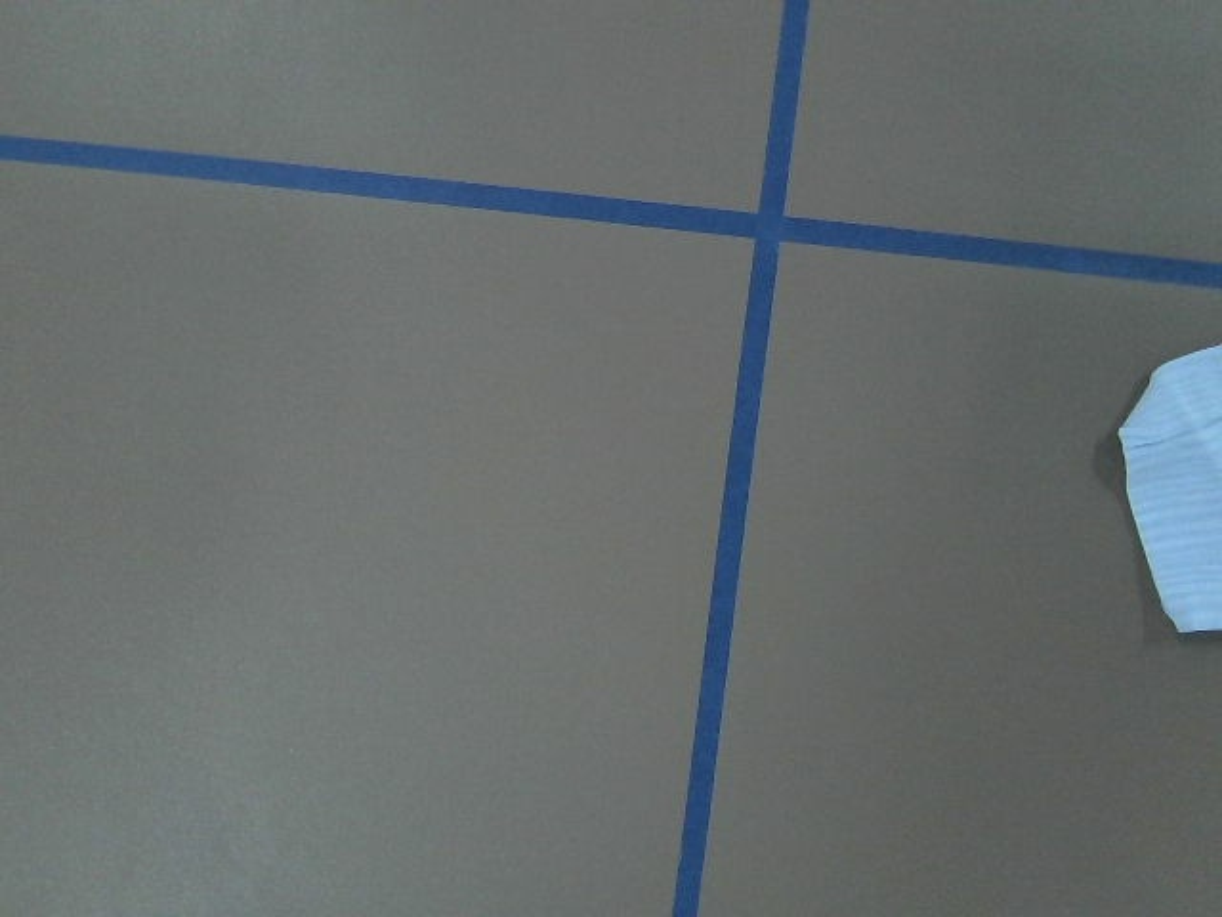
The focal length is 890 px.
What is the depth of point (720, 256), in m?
0.352
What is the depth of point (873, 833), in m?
0.352
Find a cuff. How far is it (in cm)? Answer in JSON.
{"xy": [1180, 490], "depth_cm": 34.0}
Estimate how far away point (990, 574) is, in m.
0.348
